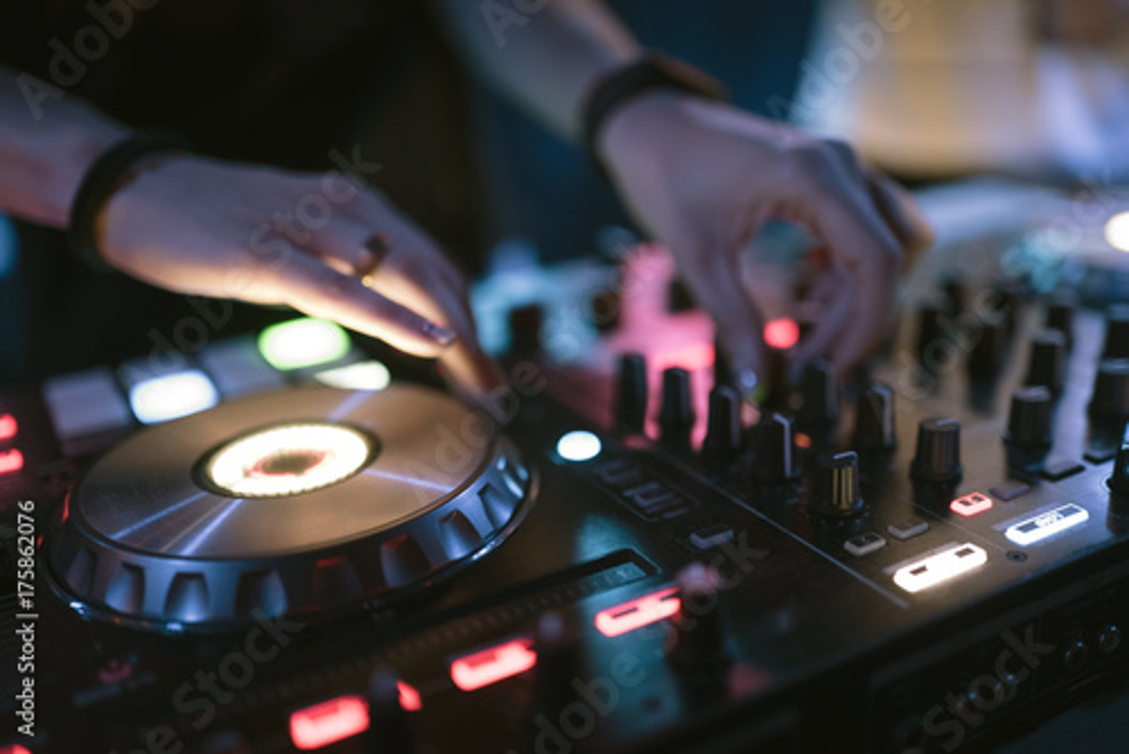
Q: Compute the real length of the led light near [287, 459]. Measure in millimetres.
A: 52 millimetres
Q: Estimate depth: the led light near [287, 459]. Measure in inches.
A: 18.0 inches
